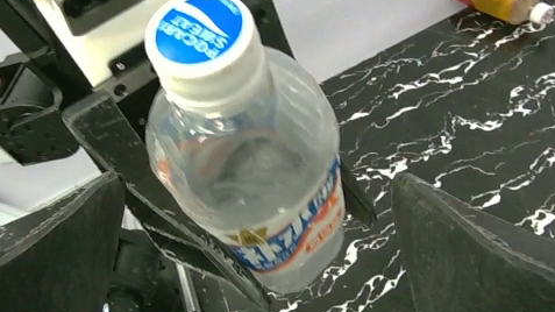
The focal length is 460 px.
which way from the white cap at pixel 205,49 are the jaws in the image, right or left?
Right.
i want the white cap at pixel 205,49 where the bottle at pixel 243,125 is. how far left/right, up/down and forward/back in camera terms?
9mm to the right, 20mm down, 20mm forward.
